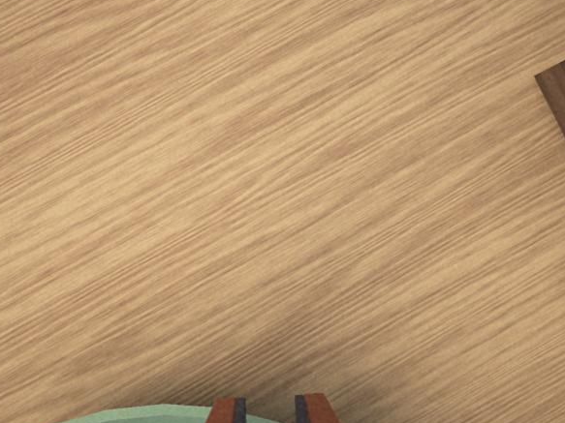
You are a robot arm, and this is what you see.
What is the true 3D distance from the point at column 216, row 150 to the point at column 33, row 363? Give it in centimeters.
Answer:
10.7 cm
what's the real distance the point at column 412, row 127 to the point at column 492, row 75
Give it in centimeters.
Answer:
3.8 cm
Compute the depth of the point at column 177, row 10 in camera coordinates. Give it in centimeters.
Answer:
15.7 cm
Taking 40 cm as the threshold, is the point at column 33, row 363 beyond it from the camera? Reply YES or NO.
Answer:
NO
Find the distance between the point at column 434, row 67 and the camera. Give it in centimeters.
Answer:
16.3 cm
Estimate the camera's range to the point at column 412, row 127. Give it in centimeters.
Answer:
16.2 cm
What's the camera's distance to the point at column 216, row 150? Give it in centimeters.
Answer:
15.7 cm
